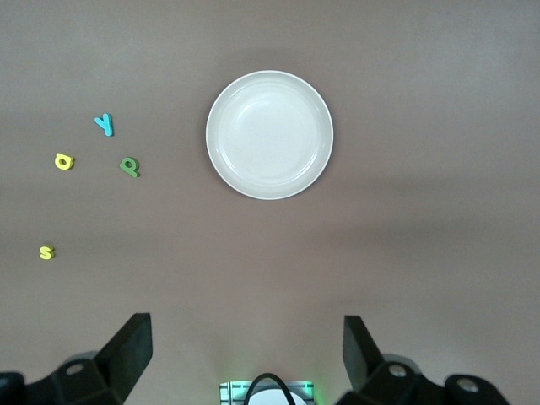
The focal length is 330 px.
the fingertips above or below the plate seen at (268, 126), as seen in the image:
below
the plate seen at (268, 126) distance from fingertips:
40.1 centimeters
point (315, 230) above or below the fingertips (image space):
above
